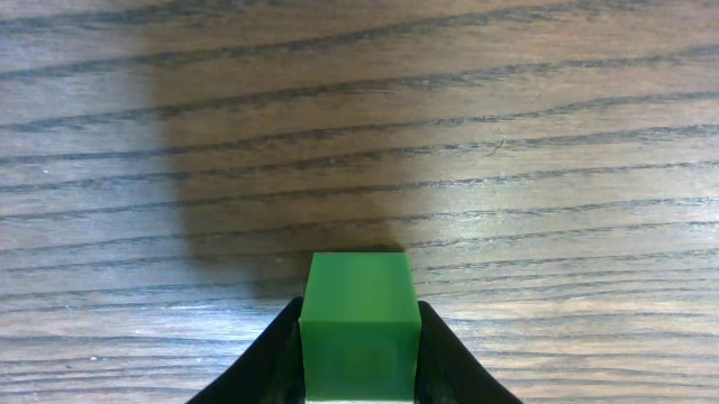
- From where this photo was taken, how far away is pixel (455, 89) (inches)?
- Around 3.4 inches.
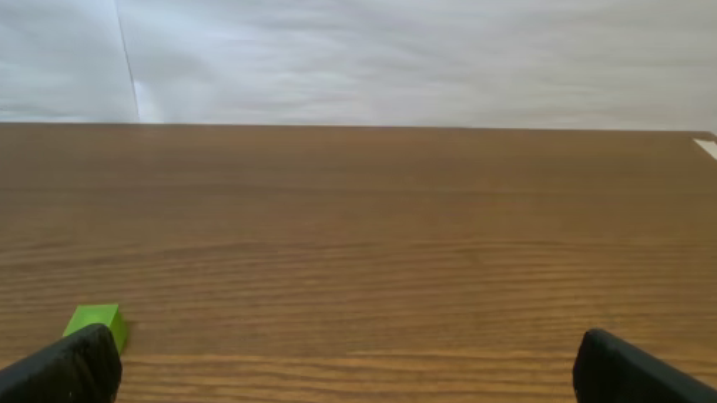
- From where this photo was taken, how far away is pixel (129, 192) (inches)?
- Around 18.7 inches.
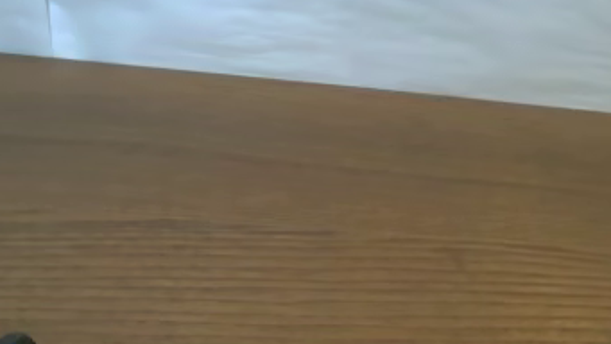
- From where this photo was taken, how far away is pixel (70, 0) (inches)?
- Around 23.9 inches.
